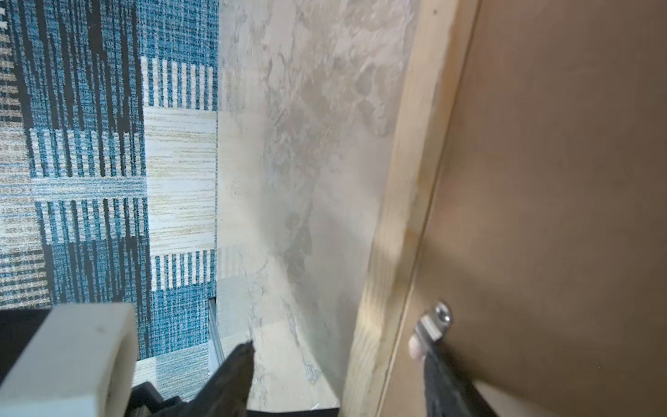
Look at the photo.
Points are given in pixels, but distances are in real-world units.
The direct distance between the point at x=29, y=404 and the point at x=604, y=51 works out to 14 cm.
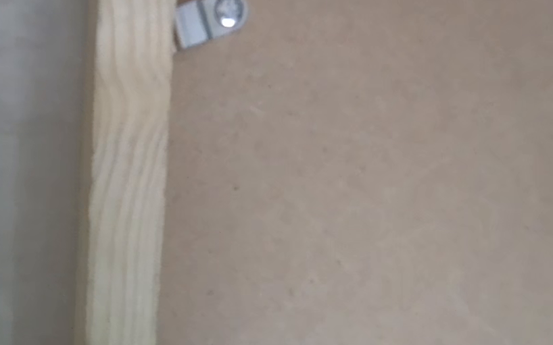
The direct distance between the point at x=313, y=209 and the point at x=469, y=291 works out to 5 cm.
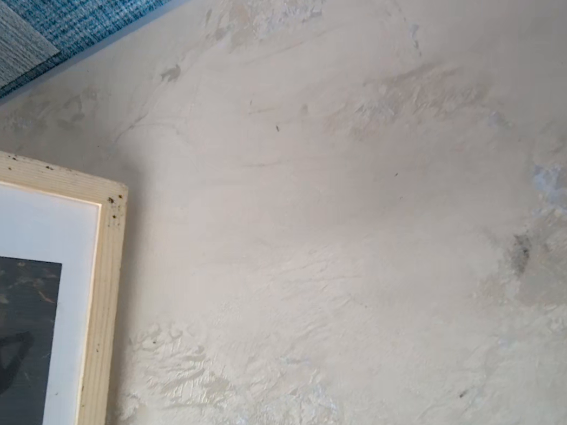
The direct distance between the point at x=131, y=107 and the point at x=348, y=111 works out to 21 cm.
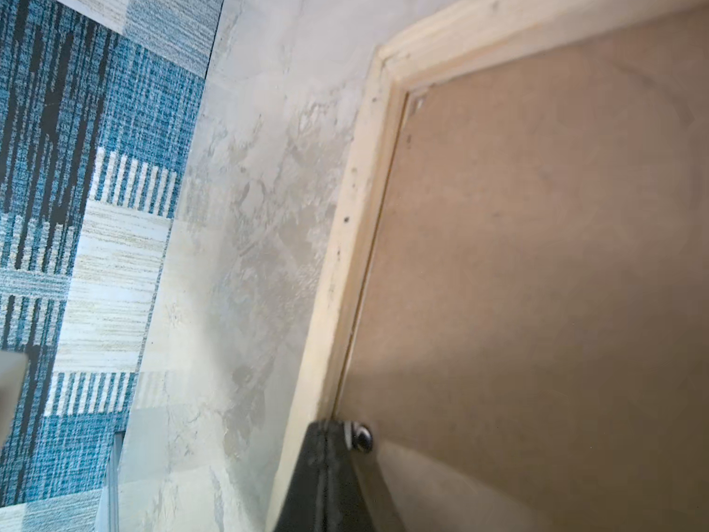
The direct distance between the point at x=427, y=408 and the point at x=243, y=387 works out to 13 cm.
